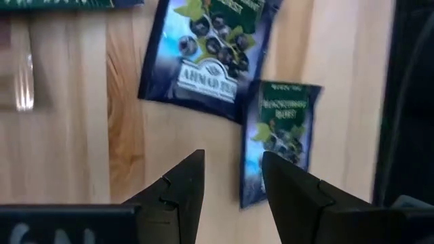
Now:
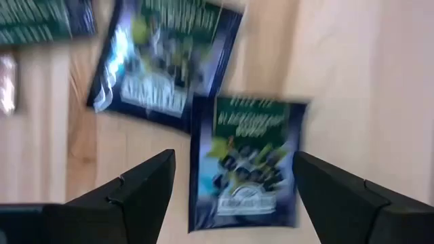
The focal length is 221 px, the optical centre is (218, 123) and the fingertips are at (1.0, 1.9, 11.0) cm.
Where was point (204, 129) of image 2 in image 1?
[253, 113]
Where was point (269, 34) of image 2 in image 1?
[294, 25]
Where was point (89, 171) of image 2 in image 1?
[137, 171]
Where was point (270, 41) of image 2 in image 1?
[294, 30]
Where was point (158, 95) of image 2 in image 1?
[213, 81]
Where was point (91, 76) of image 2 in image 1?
[139, 57]
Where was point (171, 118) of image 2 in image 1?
[226, 105]
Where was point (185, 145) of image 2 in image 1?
[236, 130]
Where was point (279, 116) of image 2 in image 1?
[303, 99]
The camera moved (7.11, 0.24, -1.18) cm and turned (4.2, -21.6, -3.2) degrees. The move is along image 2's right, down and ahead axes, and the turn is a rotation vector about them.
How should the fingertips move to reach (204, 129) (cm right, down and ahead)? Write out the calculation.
In image 1: (253, 113)
Lens distortion: small
With the camera's turn undone = (253, 113) rotated by (-4.2, 21.6, 3.2) degrees = (349, 134)
Shift in x = 349 - 204 = 145 px
Pixels from centre = 349 - 218 = 131 px
Depth = (focal length * move right - pixels from centre * move ahead) / shift = (221 * 7.11 - 131 * (-1.18)) / 145 = (1571.31 - (-154.58)) / 145 = 1725.89 / 145 = 11.9 cm
Right of the camera = (x - centre x) * depth / focal length = (204 - 218) * 11.9 / 221 = -0.8 cm
Down from the camera = (y - centre y) * depth / focal length = (129 - 123) * 11.9 / 221 = 0.3 cm
Offset = (right, down, depth) - fingertips = (-0.8, 0.3, 11.9) - (1.0, 1.9, 11.0) = (-1.8, -1.6, 0.9) cm
Is that point where the fingertips would close? maybe
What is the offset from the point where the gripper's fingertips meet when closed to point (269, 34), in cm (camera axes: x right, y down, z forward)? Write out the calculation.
In image 1: (294, 25)
Lens distortion: small
With the camera's turn undone = (294, 25) rotated by (-4.2, 21.6, 3.2) degrees = (409, 31)
Shift in x = 409 - 269 = 140 px
Pixels from centre = 409 - 218 = 191 px
Depth = (focal length * move right - pixels from centre * move ahead) / shift = (221 * 7.11 - 191 * (-1.18)) / 140 = (1571.31 - (-225.38)) / 140 = 1796.69 / 140 = 12.8 cm
Right of the camera = (x - centre x) * depth / focal length = (269 - 218) * 12.8 / 221 = 3.0 cm
Down from the camera = (y - centre y) * depth / focal length = (34 - 123) * 12.8 / 221 = -5.2 cm
Offset = (right, down, depth) - fingertips = (3.0, -5.2, 12.8) - (1.0, 1.9, 11.0) = (2.0, -7.1, 1.8) cm
Is that point where the fingertips would close? no
